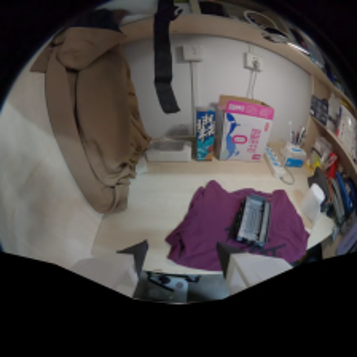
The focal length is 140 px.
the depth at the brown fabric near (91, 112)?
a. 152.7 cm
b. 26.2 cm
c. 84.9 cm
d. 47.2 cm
b
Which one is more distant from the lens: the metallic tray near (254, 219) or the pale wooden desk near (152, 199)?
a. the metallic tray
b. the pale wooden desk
b
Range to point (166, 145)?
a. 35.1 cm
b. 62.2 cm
b
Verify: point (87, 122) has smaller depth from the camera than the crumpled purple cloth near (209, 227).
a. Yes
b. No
a
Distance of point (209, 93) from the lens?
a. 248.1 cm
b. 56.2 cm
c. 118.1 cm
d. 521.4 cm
b
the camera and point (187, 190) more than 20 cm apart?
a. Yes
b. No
a
